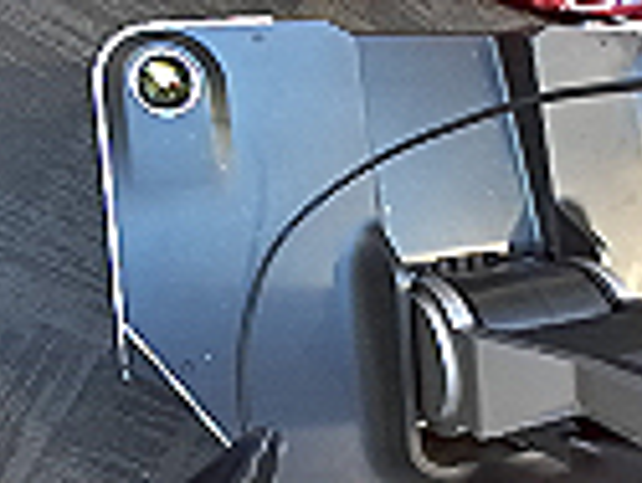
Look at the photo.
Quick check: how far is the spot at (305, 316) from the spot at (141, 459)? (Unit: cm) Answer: About 47.8 cm apart.
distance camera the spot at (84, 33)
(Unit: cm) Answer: Roughly 65.6 cm.
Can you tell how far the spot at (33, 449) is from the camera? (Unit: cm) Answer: 66.0 cm or so.
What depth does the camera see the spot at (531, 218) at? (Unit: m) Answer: Its depth is about 0.468 m.
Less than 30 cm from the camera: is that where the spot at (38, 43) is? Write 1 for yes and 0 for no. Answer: 0
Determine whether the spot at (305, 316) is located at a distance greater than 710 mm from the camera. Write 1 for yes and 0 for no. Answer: 0
